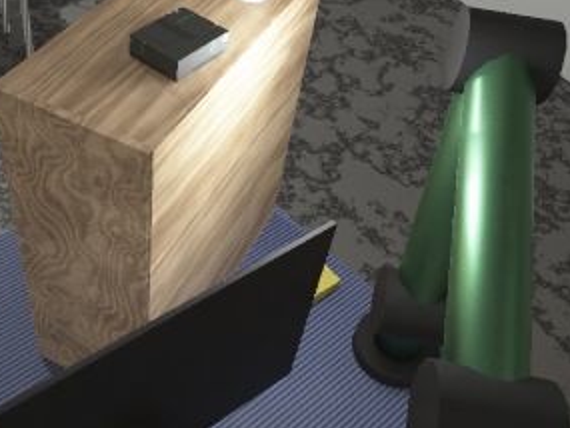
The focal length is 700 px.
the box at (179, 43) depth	77.1 centimetres.
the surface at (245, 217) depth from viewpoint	117.4 centimetres.
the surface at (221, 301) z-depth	70.1 centimetres.
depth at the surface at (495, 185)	77.8 centimetres.
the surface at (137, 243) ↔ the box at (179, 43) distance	23.1 centimetres.
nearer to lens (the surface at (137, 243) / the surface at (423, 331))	The surface at (137, 243).
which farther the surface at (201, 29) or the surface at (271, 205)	The surface at (271, 205).
